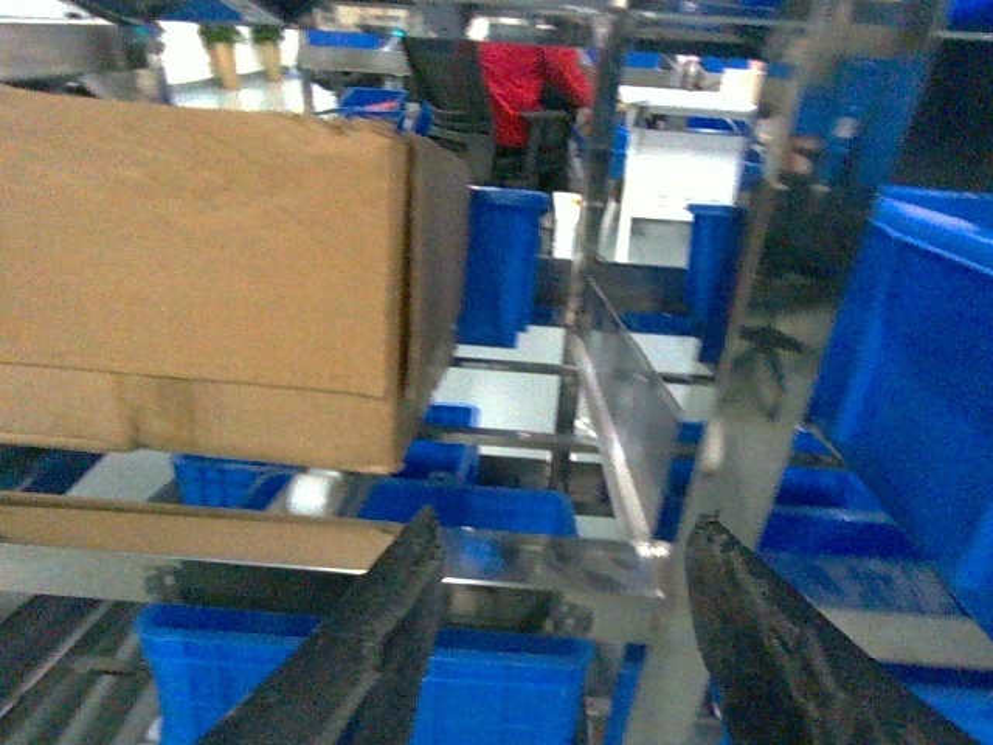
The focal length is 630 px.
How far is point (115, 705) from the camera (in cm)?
77.9
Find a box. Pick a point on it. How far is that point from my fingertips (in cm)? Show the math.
Where the fingertips would meet: pixel (562, 526), depth ≈ 10.1 cm
Box: pixel (204, 280), depth ≈ 32.5 cm
Ahead = object depth - fingertip depth = 32.5 - 10.1 = 22.4 cm
Right of the fingertips ≈ -16.8 cm
Down from the fingertips ≈ -7.8 cm
Straight-line distance = √(ahead² + right² + down²) = √(22.4² + (-16.8)² + (-7.8)²) = 29.1 cm
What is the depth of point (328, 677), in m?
0.063
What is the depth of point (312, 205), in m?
0.311
